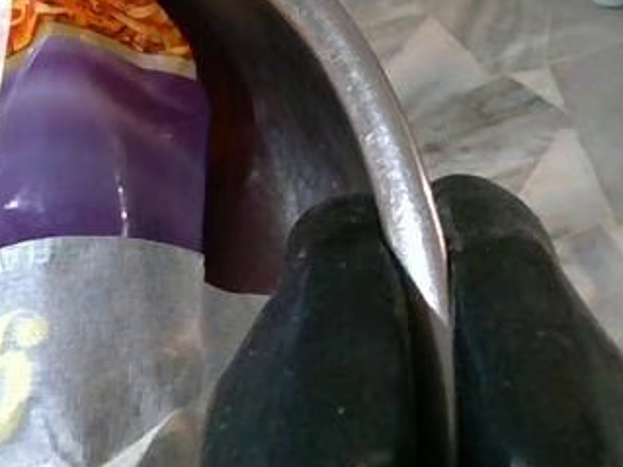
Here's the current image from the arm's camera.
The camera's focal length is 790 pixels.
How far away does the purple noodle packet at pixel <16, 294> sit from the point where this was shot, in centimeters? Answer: 10.2 cm
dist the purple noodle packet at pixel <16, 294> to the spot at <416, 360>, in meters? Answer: 0.057 m
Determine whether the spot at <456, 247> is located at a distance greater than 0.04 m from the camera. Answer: Yes
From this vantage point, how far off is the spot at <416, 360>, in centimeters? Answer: 6.9 cm
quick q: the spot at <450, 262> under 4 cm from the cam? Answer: No
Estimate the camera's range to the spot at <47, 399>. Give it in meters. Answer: 0.094 m
